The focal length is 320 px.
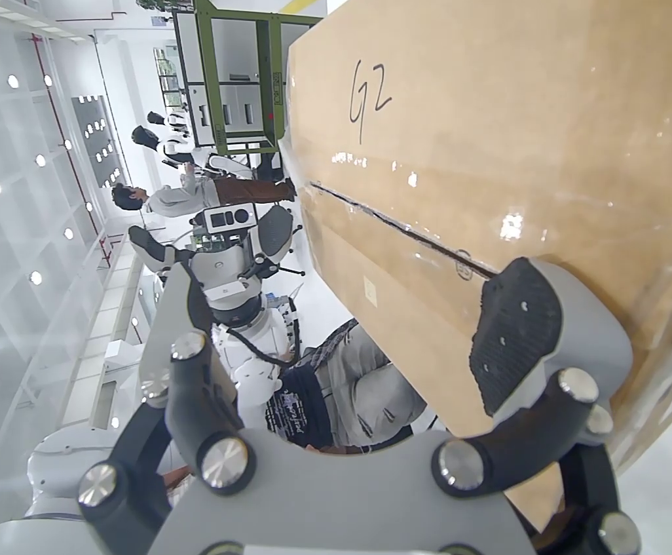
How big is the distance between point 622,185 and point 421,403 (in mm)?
956

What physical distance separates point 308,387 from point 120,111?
723.7 cm

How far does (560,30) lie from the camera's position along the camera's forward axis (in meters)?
0.074

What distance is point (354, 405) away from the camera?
1.036 metres

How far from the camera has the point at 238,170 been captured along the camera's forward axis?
325.6 cm

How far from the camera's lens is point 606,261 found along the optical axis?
78 mm

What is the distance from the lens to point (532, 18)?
0.262ft

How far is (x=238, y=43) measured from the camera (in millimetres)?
1471

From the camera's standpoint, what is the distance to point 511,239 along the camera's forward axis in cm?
11.1

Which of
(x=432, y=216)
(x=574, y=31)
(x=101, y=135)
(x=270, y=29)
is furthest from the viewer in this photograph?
(x=101, y=135)

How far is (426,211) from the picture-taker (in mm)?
154

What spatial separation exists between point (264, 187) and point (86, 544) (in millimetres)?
3031

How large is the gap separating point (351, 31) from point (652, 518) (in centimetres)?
44.1

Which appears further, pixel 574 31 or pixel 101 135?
pixel 101 135

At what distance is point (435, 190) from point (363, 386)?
976 mm

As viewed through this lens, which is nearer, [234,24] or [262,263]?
[262,263]

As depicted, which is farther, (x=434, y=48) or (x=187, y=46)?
(x=187, y=46)

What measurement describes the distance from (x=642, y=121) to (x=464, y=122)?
0.205 ft

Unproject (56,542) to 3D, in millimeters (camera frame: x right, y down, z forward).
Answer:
(-326, 310, 365)

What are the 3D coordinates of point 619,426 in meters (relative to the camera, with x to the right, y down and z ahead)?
(0.089, 0.048, 0.091)

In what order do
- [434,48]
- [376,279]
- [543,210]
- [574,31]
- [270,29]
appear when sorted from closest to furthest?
[574,31] < [543,210] < [434,48] < [376,279] < [270,29]

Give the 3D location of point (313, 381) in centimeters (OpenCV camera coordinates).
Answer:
(-8.3, 36.0, 112.0)

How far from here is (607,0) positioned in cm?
6.2
